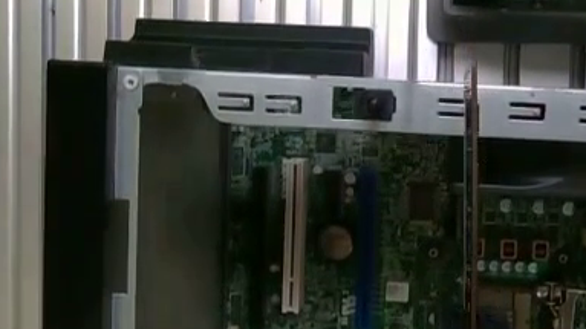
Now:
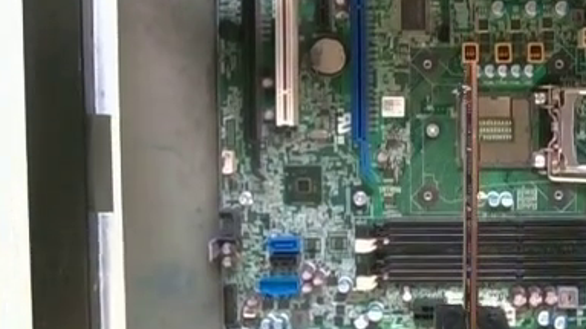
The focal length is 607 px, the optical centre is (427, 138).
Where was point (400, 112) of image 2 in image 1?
[404, 297]
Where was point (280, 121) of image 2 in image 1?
[286, 307]
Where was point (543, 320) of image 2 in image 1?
out of view
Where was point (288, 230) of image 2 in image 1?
out of view
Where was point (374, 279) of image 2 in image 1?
out of view
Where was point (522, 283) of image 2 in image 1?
out of view
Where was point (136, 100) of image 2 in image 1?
out of view
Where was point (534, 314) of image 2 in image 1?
out of view
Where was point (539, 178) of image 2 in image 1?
out of view
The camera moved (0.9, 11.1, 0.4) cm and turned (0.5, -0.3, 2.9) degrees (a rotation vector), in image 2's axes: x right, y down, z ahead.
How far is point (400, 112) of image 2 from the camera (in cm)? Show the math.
Same point in image 1: (404, 297)
Lens distortion: small
Without the rotation = (404, 297) rotated by (-0.5, 0.3, -2.9) degrees = (415, 304)
Disparity in y = 304 - 112 = 192 px
Pixels from centre = 304 - 138 = 166 px
Depth = (focal length · move down - pixels from centre · move ahead) / disparity = (607 · 11.1 - 166 · 0.4) / 192 = (6737.7 - 66.4) / 192 = 6671.3 / 192 = 34.7 cm
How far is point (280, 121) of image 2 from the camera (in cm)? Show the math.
Same point in image 1: (286, 307)
Lens distortion: small
Without the rotation = (286, 307) rotated by (-0.5, 0.3, -2.9) degrees = (298, 319)
Disparity in y = 319 - 121 = 198 px
Pixels from centre = 319 - 138 = 181 px
Depth = (focal length · move down - pixels from centre · move ahead) / disparity = (607 · 11.1 - 181 · 0.4) / 198 = (6737.7 - 72.4) / 198 = 6665.3 / 198 = 33.7 cm
